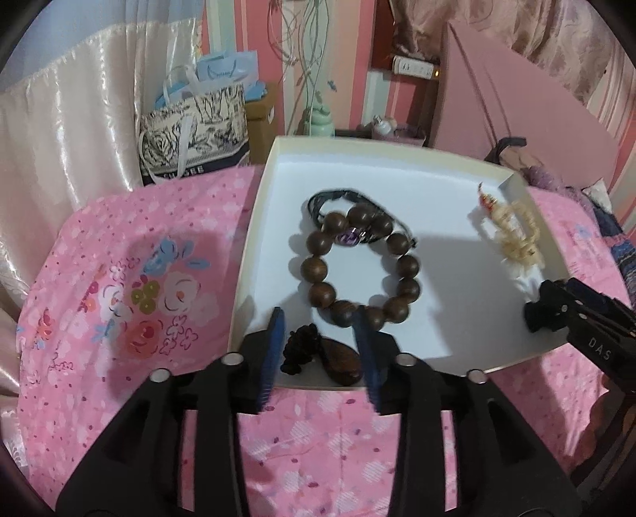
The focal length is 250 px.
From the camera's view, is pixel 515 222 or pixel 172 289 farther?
pixel 515 222

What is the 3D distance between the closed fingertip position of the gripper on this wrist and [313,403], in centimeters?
6.1

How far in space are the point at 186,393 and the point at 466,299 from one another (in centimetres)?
20.6

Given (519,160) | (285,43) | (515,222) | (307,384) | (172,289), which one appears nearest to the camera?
(307,384)

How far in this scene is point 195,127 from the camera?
39.3 cm

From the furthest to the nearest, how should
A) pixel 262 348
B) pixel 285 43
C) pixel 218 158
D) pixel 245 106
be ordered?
pixel 285 43
pixel 245 106
pixel 218 158
pixel 262 348

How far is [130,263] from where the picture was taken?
18.1 centimetres

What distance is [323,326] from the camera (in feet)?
0.544

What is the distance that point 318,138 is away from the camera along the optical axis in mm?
248

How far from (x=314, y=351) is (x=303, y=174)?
0.185 m

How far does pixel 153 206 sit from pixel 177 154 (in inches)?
9.44

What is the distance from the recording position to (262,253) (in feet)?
0.650

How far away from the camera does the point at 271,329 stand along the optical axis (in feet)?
0.314

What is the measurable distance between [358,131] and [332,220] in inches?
32.18

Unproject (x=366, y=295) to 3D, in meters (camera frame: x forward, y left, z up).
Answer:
(0.180, -0.036, -0.032)

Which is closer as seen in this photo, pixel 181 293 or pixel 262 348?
pixel 262 348

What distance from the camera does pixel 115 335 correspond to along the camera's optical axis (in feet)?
0.422

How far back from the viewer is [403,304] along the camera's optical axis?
6.32 inches

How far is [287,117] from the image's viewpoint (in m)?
0.798

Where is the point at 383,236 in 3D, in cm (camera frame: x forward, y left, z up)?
(18.9, -5.2, 1.3)

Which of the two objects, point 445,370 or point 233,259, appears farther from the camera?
point 233,259

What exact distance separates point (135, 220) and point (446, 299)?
12.38 inches

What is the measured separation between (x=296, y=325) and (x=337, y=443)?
87 millimetres

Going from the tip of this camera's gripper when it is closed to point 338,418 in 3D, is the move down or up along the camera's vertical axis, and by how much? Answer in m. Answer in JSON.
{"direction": "down", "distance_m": 0.070}

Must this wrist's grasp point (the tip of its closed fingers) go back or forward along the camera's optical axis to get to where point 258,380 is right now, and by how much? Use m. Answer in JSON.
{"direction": "back", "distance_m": 0.060}

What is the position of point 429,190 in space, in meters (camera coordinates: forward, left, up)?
(0.256, -0.129, 0.073)

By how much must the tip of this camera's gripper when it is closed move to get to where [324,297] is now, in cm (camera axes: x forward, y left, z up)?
(3.3, -0.5, 0.5)
